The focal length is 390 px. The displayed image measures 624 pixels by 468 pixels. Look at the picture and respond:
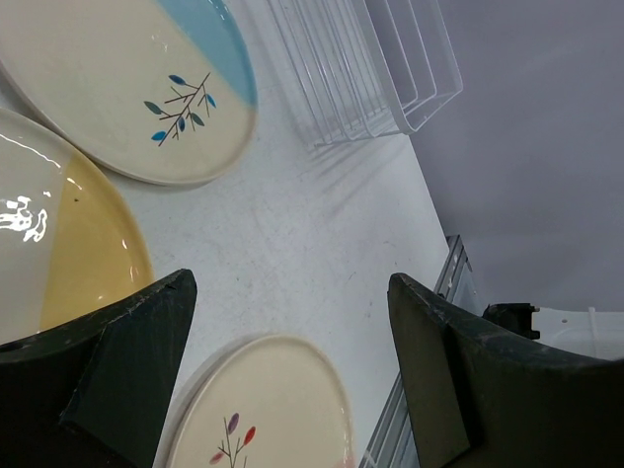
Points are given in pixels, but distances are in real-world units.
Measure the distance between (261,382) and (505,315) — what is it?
378 millimetres

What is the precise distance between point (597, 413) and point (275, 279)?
0.315 meters

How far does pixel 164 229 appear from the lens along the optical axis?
0.271m

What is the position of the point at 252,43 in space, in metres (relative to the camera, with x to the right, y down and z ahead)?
(-0.060, -0.191, 0.389)

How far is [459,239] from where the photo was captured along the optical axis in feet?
2.675

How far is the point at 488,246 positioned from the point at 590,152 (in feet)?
0.806

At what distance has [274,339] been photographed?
1.066 feet

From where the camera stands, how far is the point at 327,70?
19.73 inches

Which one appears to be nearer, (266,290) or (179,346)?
(179,346)

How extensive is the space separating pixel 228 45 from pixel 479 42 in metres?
0.469

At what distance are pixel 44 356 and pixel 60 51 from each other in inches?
9.16

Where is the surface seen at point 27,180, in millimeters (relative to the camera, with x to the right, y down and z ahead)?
(-152, -29, 201)

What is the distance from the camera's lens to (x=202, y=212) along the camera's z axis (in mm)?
301

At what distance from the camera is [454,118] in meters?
0.705

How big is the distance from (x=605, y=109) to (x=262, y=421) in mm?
672

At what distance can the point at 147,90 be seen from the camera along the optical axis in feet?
0.892

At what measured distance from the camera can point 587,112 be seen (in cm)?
61.6

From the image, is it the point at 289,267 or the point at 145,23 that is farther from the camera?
the point at 289,267

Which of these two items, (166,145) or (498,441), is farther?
(166,145)

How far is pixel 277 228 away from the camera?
37.0cm

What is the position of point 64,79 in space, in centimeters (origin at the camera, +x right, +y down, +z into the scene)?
(-14.8, -9.2, 22.6)

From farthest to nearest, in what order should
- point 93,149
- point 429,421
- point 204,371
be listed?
1. point 204,371
2. point 93,149
3. point 429,421

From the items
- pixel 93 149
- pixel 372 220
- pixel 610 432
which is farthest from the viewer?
pixel 372 220
